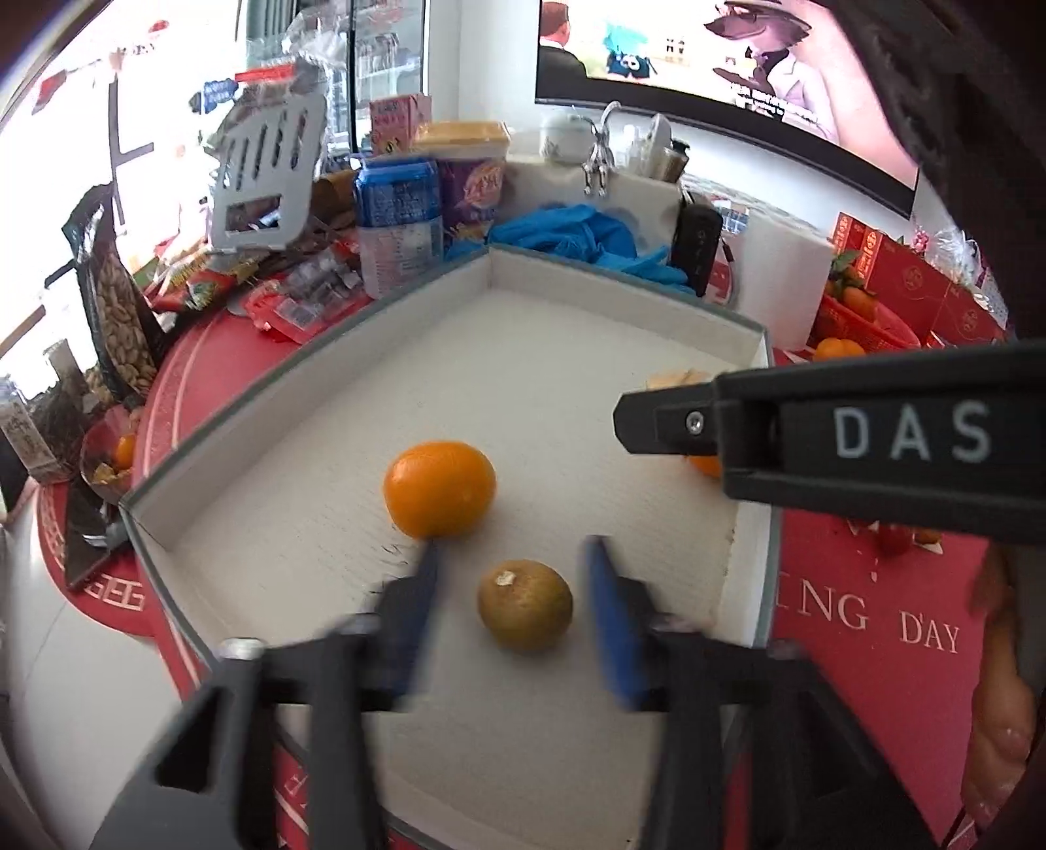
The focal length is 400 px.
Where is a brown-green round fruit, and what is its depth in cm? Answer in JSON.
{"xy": [525, 615], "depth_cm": 9.8}
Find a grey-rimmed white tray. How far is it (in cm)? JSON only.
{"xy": [589, 367], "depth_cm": 22.0}
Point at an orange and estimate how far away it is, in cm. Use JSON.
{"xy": [440, 489], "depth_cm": 12.3}
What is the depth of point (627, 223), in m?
0.287
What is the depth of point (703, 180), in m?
1.338
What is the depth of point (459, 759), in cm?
8.6
